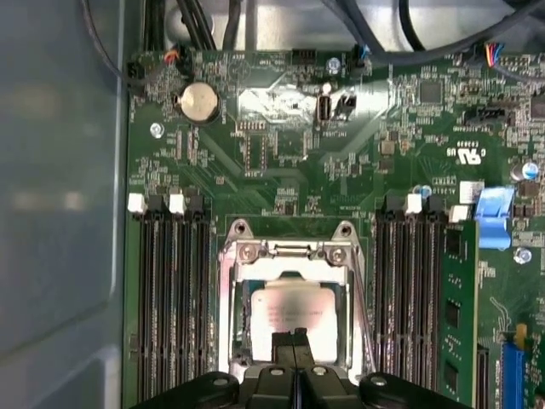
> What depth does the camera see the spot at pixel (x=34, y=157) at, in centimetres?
11.9 centimeters
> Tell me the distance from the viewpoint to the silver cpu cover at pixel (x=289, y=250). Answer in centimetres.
17.4 centimeters
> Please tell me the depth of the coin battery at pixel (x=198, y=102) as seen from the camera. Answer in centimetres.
17.6 centimeters
